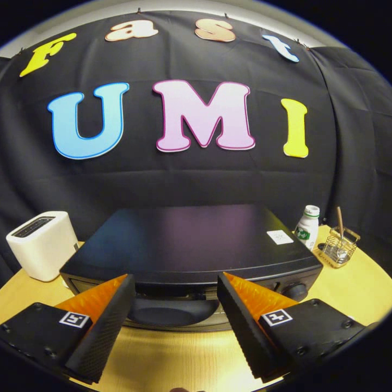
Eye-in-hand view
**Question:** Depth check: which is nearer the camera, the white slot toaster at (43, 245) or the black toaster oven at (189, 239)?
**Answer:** the black toaster oven

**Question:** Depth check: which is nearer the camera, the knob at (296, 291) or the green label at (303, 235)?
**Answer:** the knob

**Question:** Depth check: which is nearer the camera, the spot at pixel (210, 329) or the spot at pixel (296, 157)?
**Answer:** the spot at pixel (210, 329)

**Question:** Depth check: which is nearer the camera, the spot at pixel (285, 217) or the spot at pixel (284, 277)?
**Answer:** the spot at pixel (284, 277)

